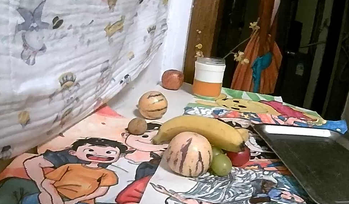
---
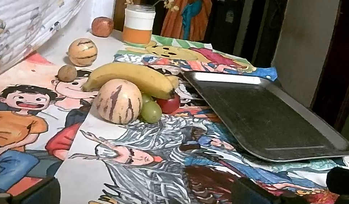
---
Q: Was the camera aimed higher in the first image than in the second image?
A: yes
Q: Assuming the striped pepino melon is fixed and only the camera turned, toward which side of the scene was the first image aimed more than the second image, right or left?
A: left
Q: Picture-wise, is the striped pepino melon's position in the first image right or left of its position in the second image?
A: right
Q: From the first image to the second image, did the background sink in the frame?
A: no
